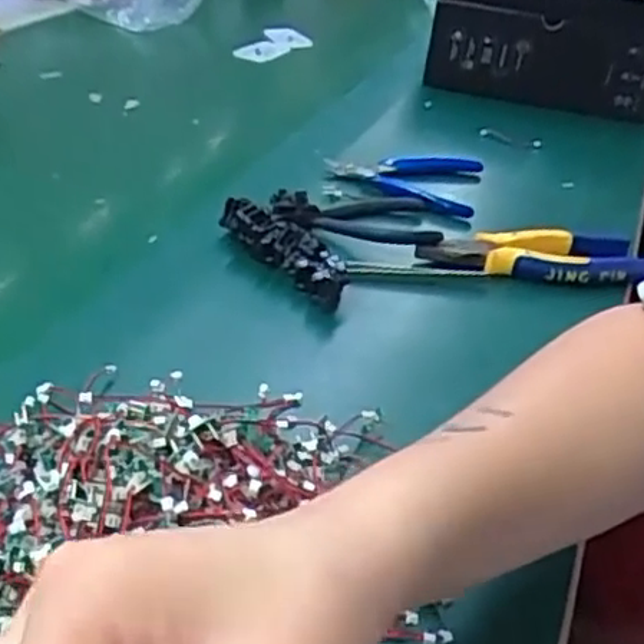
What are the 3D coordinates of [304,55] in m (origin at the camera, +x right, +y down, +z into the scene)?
(-0.021, -0.323, 1.021)

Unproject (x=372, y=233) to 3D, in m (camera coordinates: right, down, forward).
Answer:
(0.035, -0.062, 0.595)

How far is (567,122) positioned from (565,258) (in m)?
0.344

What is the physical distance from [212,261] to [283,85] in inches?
20.50

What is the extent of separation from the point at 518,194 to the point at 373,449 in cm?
39.2

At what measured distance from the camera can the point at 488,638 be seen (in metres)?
0.338

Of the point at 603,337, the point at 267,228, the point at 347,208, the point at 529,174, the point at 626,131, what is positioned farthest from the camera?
the point at 626,131

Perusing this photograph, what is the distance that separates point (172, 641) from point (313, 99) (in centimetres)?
95.8

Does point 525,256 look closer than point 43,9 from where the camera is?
Yes

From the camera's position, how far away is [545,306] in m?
0.576

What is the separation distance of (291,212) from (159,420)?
0.268 metres

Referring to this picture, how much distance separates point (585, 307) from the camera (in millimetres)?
580

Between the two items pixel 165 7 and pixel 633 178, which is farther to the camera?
pixel 165 7

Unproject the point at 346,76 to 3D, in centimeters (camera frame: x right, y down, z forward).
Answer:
(3.1, -31.3, 107.7)

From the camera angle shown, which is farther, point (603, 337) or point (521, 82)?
point (521, 82)

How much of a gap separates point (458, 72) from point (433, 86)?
0.095ft

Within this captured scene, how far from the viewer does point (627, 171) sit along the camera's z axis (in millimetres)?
802

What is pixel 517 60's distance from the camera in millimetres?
876

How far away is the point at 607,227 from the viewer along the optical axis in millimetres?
782

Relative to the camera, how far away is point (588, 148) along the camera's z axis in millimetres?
812

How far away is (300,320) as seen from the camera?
51.7 centimetres

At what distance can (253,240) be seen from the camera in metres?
0.553

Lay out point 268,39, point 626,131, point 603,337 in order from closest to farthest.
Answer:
1. point 603,337
2. point 626,131
3. point 268,39
